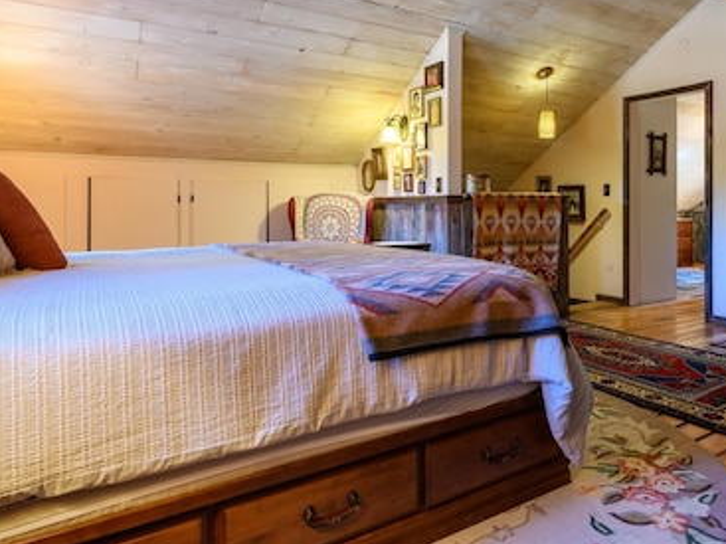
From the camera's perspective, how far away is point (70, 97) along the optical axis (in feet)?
13.5

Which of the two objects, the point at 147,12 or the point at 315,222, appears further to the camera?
the point at 315,222

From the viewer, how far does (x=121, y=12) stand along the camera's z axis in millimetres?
3492

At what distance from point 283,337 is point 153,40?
3046 millimetres

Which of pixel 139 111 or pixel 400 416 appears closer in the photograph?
pixel 400 416

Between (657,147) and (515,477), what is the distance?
4.53m

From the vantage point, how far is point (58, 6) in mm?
3390

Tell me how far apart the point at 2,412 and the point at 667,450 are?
2165mm

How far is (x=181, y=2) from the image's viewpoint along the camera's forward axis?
11.4 feet

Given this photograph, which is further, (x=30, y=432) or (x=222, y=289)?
(x=222, y=289)

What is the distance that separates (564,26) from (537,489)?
12.0ft

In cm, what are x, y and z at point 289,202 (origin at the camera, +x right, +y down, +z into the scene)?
(-60, -61, 516)

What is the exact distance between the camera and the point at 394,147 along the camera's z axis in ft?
16.3

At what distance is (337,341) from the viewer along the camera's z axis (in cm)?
141

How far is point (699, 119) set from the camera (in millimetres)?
7784

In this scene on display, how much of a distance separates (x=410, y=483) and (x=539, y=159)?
16.6 ft

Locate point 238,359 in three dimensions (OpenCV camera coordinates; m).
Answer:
(-0.25, 0.18, 1.29)

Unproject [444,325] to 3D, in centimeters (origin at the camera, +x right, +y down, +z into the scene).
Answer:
(22, 14, 154)

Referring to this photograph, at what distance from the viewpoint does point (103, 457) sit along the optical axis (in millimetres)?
1180

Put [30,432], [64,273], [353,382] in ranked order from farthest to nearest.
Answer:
[64,273]
[353,382]
[30,432]

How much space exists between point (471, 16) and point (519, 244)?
1.68 metres

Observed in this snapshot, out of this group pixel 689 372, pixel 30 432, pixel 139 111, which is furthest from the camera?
pixel 139 111

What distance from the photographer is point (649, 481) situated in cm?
195
